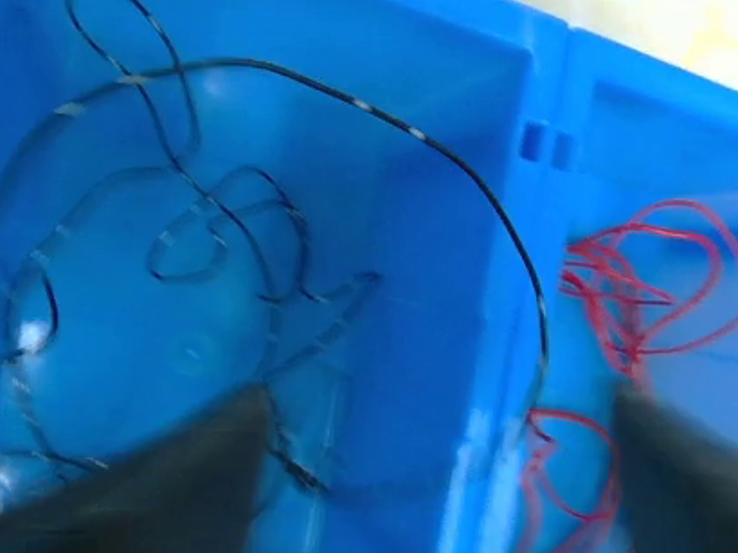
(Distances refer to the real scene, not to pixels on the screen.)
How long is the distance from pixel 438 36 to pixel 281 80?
0.09 metres

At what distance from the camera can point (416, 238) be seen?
0.25 meters

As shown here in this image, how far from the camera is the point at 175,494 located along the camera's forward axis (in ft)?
0.36

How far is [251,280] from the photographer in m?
0.29

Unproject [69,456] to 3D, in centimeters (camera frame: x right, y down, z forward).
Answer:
(-11.1, 6.7, 26.9)

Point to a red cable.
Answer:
(638, 296)

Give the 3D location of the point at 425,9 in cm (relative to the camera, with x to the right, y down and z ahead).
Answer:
(1.5, -7.0, 18.8)

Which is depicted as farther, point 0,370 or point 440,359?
point 0,370

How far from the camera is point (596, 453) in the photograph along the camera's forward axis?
34.1cm

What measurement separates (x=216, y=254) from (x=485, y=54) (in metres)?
0.13

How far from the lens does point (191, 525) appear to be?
119 mm

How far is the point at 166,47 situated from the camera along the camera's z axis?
0.23 meters

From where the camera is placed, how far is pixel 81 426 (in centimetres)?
27.0

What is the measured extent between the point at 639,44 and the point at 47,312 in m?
0.29

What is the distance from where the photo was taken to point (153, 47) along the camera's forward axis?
9.11 inches

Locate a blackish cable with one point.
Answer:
(387, 117)

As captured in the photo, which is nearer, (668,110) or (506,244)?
(506,244)

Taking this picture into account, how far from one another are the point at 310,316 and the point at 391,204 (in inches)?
2.27

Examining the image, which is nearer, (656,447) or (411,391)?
(656,447)
